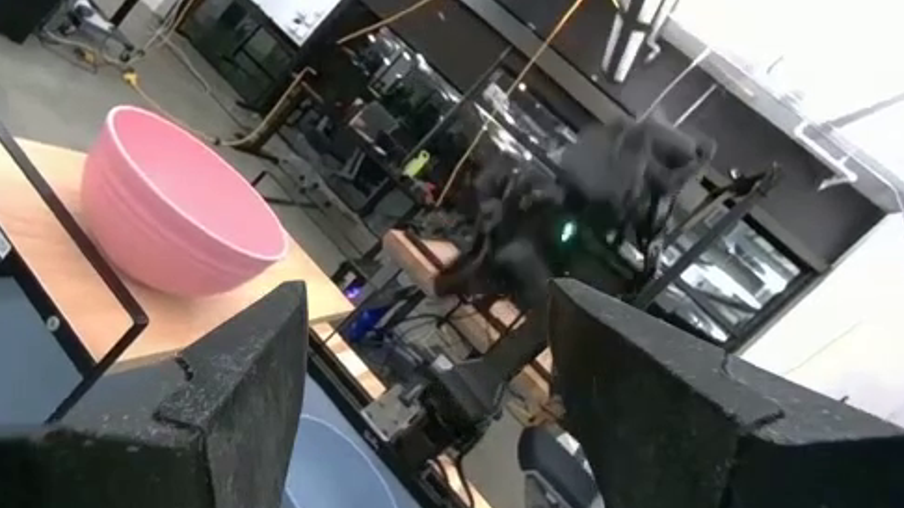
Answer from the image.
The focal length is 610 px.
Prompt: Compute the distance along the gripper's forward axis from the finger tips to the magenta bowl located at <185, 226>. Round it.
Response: Something like 9 inches.

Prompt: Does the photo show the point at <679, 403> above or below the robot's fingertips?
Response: The point at <679, 403> appears below the robot's fingertips in the photo.

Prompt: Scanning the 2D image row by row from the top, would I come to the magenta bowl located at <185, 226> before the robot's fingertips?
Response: Yes.

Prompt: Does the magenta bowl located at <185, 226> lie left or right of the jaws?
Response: Left, no doubt.

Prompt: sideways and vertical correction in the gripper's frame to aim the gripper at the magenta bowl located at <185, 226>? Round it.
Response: Shift 5 inches left and 3 inches down.

